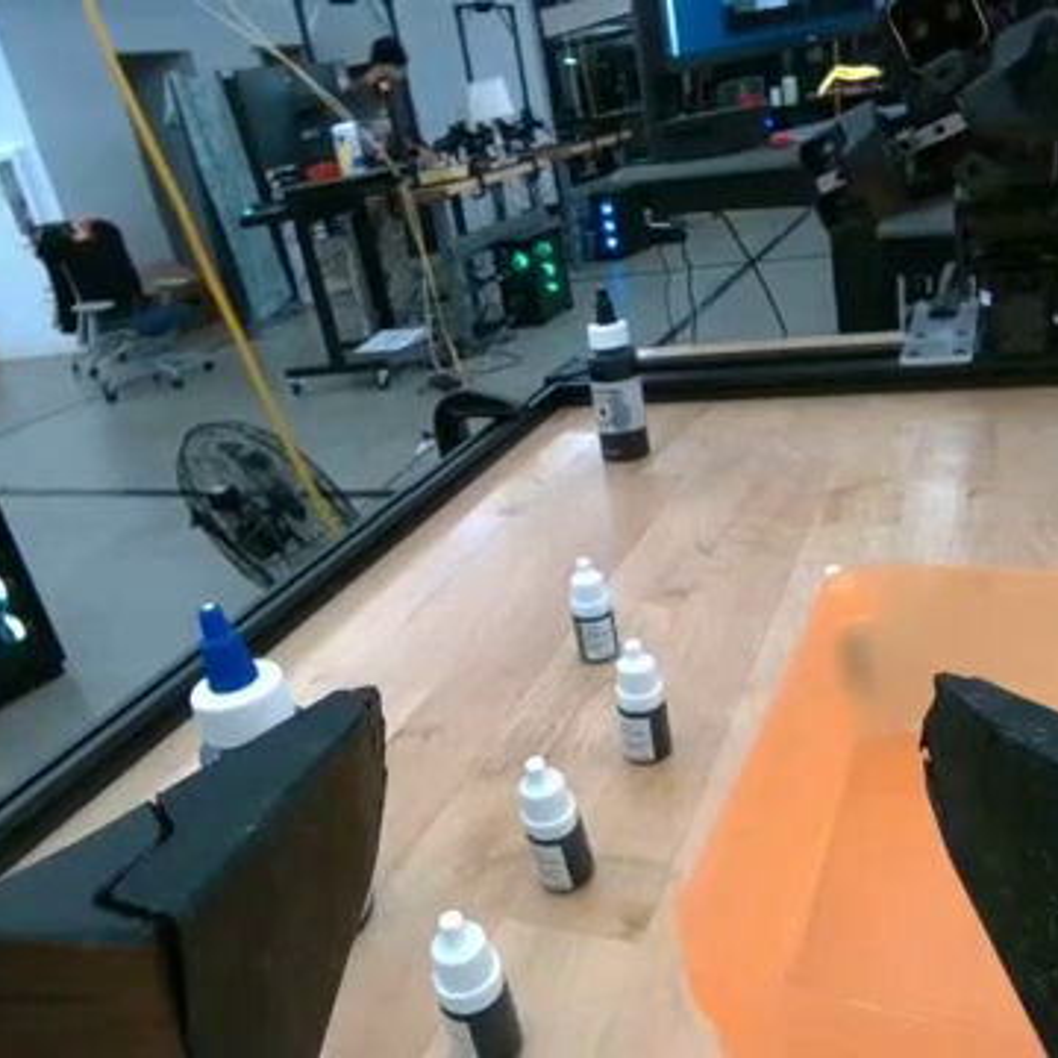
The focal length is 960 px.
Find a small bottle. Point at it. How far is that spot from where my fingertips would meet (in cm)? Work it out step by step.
Where the fingertips would meet: at (648, 705), depth: about 11.0 cm
Small bottle: at (642, 677), depth: about 35.5 cm
Ahead = object depth - fingertip depth = 35.5 - 11.0 = 24.5 cm
Right of the fingertips: about 2.0 cm
Down from the fingertips: about 3.2 cm
Straight-line distance = sqrt(ahead^2 + right^2 + down^2) = sqrt(24.5^2 + 2.0^2 + 3.2^2) = 24.8 cm
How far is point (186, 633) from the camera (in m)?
2.43
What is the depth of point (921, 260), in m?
1.04
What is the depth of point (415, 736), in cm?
40.9
